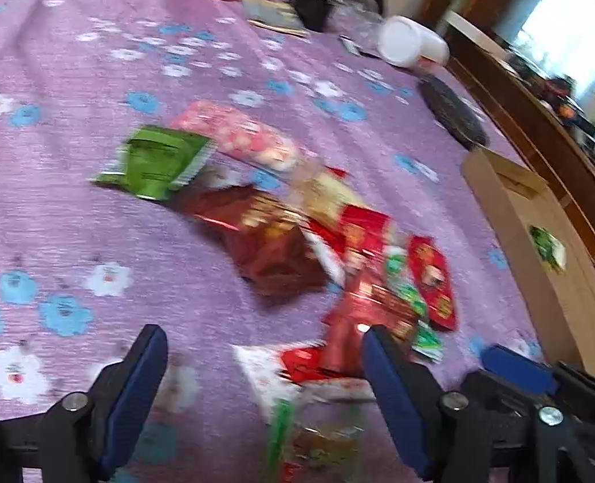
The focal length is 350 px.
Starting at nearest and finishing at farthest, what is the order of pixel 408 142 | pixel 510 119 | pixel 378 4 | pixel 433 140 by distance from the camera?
pixel 408 142
pixel 433 140
pixel 510 119
pixel 378 4

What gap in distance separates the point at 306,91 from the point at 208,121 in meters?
0.136

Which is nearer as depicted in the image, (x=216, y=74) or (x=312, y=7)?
(x=216, y=74)

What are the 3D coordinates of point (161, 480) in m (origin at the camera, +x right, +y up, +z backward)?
(-0.048, -0.090, -0.102)

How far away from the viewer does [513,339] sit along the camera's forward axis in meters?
0.236

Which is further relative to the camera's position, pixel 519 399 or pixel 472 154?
pixel 472 154

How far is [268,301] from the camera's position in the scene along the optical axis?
17.1 centimetres

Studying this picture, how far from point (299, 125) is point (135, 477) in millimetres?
258

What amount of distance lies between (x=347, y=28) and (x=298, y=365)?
539 mm

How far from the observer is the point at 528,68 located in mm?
1075

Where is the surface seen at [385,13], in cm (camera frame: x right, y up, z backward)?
(46.0, 111.2, -143.1)

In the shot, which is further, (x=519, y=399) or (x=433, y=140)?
(x=433, y=140)

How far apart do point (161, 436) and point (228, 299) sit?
7.1 cm

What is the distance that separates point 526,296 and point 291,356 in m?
0.264

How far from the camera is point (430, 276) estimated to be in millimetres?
215

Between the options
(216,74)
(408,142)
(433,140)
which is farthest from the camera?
(433,140)

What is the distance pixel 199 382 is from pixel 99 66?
240 mm

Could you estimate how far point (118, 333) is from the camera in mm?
128

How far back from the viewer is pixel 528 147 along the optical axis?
94.0 cm

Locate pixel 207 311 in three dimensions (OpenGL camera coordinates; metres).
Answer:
(-0.040, -0.032, -0.153)

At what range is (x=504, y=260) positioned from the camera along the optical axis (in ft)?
1.008

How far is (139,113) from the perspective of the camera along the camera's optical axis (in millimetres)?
208

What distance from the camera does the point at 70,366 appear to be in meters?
0.111
